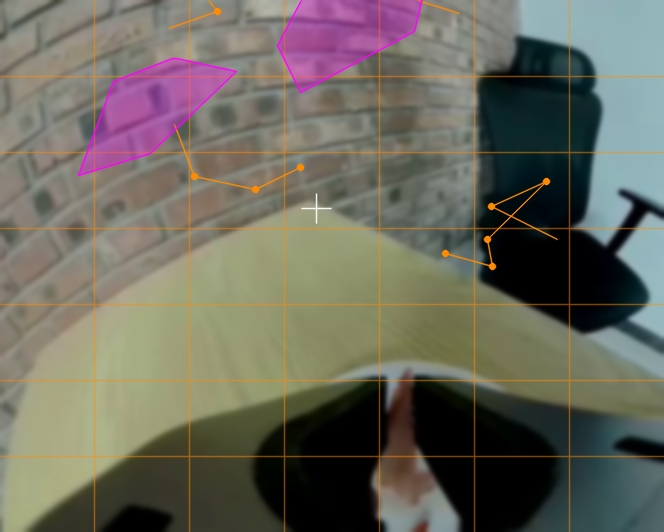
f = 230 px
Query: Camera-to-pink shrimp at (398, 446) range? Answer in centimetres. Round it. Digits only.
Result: 10
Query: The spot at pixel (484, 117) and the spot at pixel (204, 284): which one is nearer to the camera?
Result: spot at pixel (204, 284)
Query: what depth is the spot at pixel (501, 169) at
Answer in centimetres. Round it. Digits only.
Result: 59
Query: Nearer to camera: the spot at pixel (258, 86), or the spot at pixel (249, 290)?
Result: spot at pixel (249, 290)
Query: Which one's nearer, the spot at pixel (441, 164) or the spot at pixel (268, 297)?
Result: spot at pixel (268, 297)
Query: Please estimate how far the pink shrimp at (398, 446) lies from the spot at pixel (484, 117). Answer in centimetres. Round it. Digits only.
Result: 87
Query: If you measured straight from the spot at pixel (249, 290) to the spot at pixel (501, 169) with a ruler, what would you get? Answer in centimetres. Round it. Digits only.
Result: 80
